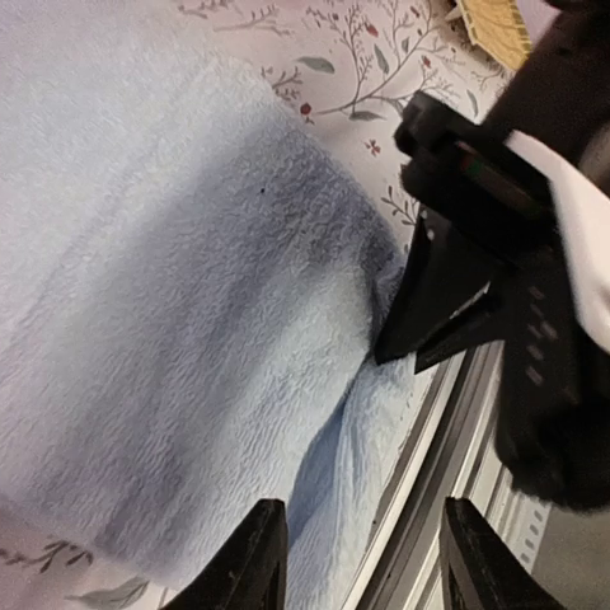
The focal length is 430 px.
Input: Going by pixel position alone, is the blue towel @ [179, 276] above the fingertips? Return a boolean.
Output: True.
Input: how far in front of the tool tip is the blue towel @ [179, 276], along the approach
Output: Approx. 2.7 inches.
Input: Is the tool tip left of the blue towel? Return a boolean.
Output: False
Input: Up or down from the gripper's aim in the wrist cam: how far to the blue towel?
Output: Around 1.3 inches up, I think.
